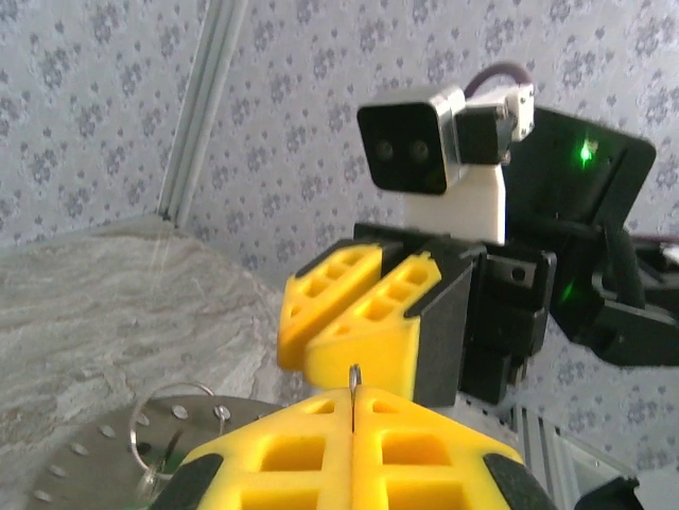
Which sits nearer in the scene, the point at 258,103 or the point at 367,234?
the point at 367,234

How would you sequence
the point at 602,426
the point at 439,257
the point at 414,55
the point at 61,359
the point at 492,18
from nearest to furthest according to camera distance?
1. the point at 439,257
2. the point at 61,359
3. the point at 492,18
4. the point at 414,55
5. the point at 602,426

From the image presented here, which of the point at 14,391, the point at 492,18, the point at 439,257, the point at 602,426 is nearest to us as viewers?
the point at 439,257

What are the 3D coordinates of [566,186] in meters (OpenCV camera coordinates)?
(0.118, -0.037, 0.220)

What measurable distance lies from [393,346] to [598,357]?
16.8cm

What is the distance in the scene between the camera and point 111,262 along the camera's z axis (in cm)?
59.3

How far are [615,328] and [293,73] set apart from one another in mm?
620

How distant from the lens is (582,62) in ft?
1.817

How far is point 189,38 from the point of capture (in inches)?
26.46

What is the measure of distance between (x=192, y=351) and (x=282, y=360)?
16.02 inches

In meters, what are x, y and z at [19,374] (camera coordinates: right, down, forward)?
(-0.311, 0.113, 0.393)

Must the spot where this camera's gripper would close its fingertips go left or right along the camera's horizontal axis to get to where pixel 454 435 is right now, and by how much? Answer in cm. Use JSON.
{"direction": "right", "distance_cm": 1.7}

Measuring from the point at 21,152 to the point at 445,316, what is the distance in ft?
1.951

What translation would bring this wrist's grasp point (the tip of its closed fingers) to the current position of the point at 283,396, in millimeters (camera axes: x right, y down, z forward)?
(-75, 136, 412)

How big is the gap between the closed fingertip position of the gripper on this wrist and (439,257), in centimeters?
8.8

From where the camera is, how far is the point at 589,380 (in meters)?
0.650

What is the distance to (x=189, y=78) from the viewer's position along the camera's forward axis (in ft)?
2.341

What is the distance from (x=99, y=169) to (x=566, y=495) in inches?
32.18

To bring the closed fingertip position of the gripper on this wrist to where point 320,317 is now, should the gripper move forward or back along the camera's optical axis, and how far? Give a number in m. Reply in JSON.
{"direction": "forward", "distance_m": 0.061}

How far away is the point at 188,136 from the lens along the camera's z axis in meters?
0.758

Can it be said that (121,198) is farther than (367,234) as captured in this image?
Yes

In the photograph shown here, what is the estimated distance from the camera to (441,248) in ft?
0.565

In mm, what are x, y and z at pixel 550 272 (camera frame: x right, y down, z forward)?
(83, 7, 167)

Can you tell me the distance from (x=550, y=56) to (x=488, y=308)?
535mm

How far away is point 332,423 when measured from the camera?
0.241 feet

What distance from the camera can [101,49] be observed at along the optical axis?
1.792 feet

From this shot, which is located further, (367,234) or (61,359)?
(61,359)
